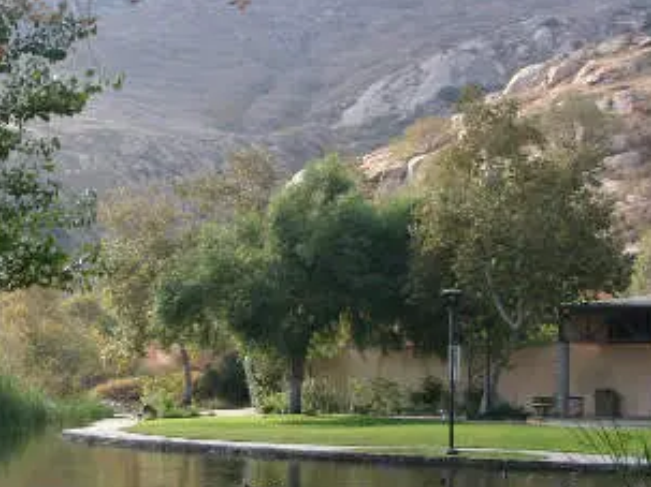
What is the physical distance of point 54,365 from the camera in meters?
68.9

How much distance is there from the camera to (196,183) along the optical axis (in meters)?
70.7

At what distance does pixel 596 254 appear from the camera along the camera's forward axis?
1928 inches

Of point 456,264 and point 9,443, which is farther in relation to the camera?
point 456,264

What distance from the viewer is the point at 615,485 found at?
86.9 ft

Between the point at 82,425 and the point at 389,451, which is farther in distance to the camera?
the point at 82,425

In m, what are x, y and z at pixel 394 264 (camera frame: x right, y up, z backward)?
(2.45, -0.79, -53.24)

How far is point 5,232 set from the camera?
39.1 feet

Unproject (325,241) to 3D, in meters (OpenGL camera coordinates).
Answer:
(-0.03, 0.07, -51.56)

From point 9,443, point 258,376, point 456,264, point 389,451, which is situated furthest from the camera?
point 258,376

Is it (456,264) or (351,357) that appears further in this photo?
(351,357)

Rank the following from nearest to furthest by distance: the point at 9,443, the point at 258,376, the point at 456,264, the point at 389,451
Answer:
1. the point at 389,451
2. the point at 9,443
3. the point at 456,264
4. the point at 258,376

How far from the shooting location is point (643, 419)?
50208mm

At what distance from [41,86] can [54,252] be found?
144 cm

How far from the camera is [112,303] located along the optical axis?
6263 cm

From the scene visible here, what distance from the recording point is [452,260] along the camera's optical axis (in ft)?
169

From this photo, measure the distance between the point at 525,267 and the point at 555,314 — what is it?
327 cm

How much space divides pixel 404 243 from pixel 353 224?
2312 millimetres

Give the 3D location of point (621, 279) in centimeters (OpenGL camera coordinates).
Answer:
(986, -124, -5035)

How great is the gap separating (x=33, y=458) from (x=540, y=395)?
25.6 meters

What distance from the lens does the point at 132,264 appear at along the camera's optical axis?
201 feet

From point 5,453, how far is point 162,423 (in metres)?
12.4

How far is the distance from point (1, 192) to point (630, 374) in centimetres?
4379
